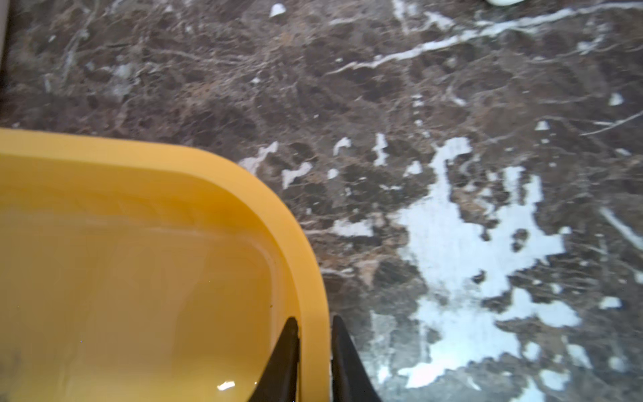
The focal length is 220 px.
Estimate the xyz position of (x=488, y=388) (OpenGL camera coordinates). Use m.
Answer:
(0.096, -0.097, -0.123)

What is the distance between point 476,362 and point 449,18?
20.3 cm

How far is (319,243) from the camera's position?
0.438 feet

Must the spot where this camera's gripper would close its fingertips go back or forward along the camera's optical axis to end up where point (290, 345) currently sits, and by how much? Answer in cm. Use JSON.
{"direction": "back", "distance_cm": 1.9}

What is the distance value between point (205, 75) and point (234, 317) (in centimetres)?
14.3

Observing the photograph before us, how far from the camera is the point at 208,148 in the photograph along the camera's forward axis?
14.1cm

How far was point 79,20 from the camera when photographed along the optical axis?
0.512 ft

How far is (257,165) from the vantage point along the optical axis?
14.0 centimetres

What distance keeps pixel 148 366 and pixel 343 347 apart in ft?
0.384

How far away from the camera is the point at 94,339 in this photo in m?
0.123

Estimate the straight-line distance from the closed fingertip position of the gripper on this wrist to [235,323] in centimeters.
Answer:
5.5

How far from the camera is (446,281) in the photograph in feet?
0.428

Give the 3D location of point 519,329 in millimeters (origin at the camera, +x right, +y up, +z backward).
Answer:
(116, -69, -127)

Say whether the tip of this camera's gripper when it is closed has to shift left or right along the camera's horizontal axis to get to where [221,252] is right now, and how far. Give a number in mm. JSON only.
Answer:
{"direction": "left", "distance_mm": 54}

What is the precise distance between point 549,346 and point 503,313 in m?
0.029

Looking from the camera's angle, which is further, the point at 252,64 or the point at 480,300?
the point at 252,64

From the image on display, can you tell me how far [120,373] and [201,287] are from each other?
58 mm

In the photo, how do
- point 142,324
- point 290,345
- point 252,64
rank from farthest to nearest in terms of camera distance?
point 252,64, point 142,324, point 290,345

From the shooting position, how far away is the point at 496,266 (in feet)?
0.431

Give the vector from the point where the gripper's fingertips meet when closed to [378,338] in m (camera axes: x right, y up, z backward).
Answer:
(0.036, -0.023, -0.031)

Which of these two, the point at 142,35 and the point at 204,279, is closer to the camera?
the point at 204,279

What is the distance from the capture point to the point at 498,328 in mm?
127

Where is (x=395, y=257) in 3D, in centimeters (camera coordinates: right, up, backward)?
(4.7, -3.2, -13.2)

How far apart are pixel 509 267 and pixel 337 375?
12.4 centimetres

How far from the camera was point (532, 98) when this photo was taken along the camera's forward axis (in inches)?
5.71

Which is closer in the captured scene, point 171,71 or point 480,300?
point 480,300

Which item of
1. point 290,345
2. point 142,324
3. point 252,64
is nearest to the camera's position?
point 290,345
